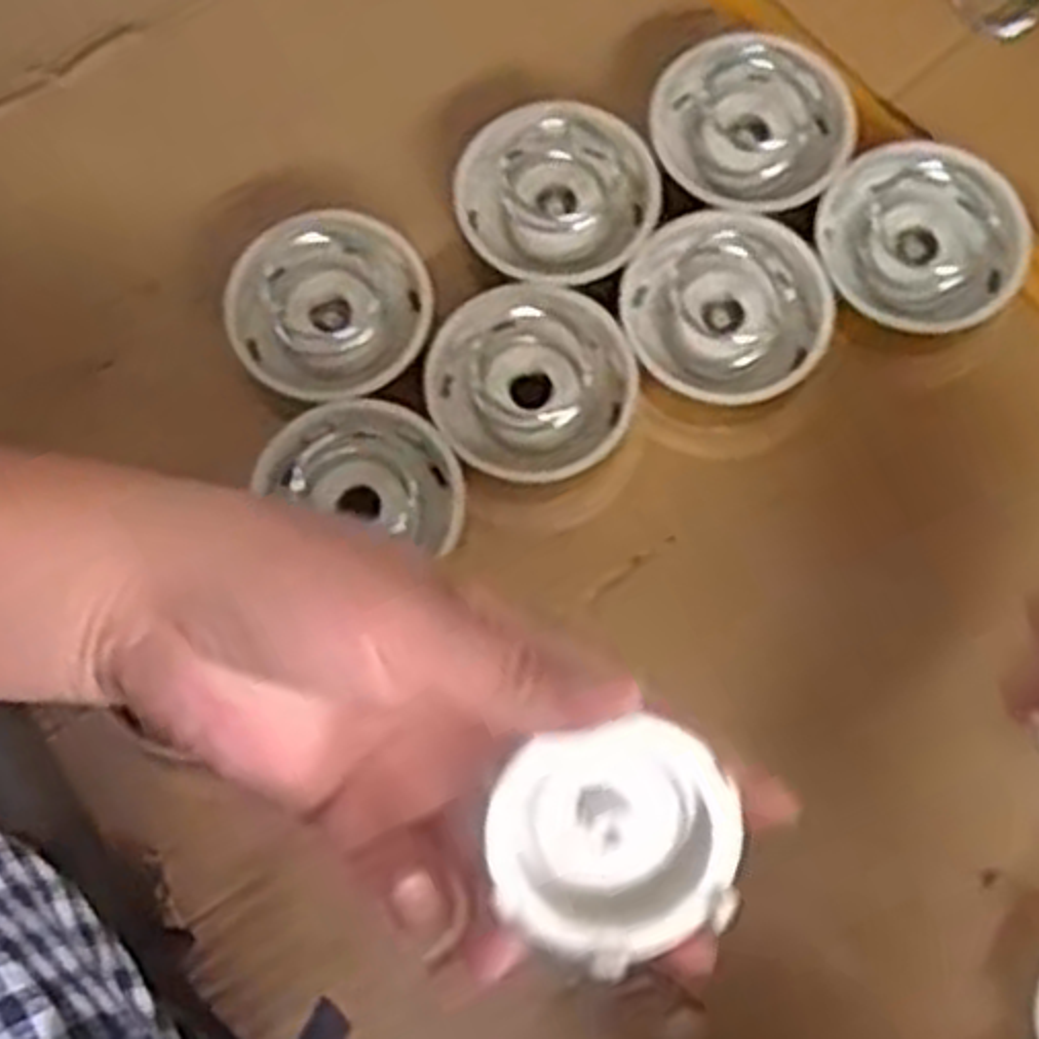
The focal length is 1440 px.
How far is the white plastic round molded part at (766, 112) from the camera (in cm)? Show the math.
Endpoints: (647, 122), (857, 122)
Actual span ≈ 7.2 cm
Span in the image = 857 − 647 = 210 px
Depth = focal length × actual span ÷ span in the image = 1440 × 7.2 ÷ 210 = 49.4 cm
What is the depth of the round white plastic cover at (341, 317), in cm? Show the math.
Endpoints: (221, 304), (435, 304)
Actual span ≈ 7.3 cm
Span in the image = 435 − 221 = 214 px
Depth = focal length × actual span ÷ span in the image = 1440 × 7.3 ÷ 214 = 49.1 cm
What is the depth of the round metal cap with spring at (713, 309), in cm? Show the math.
Endpoints: (618, 307), (835, 307)
Actual span ≈ 7.2 cm
Span in the image = 835 − 618 = 217 px
Depth = focal length × actual span ÷ span in the image = 1440 × 7.2 ÷ 217 = 47.8 cm
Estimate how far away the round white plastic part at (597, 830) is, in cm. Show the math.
Endpoints: (617, 719), (616, 980)
Actual span ≈ 6.2 cm
Span in the image = √((617 − 616)² + (980 − 719)²) = 261 px
Depth = focal length × actual span ÷ span in the image = 1440 × 6.2 ÷ 261 = 34.2 cm
